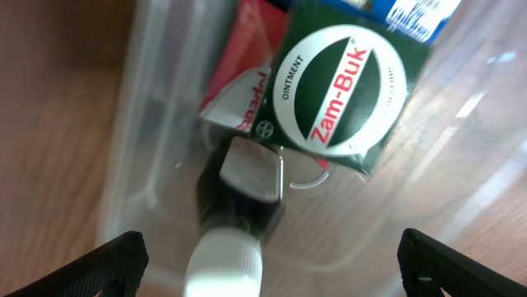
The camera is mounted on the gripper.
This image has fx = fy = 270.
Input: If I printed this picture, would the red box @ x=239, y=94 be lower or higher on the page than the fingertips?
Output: The red box @ x=239, y=94 is higher in the picture.
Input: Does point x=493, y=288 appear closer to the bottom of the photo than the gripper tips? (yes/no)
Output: Yes.
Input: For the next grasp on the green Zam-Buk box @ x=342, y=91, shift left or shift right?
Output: Right, that's it.
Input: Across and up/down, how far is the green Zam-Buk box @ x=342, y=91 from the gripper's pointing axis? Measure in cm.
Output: It's 3.4 centimetres right and 4.4 centimetres up in the gripper's frame.
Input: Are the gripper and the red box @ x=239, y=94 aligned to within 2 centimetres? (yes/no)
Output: no
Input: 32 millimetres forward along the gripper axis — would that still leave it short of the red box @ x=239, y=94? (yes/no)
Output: yes
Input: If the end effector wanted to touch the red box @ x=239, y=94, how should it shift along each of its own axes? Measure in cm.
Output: The hand-frame displacement from the fingertips to the red box @ x=239, y=94 is 1.3 centimetres left, 3.6 centimetres up and 6.9 centimetres forward.
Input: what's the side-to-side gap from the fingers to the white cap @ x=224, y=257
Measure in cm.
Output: From here, 1.4 centimetres left.
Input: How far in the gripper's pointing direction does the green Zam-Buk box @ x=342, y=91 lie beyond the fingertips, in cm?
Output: Roughly 4.3 centimetres.
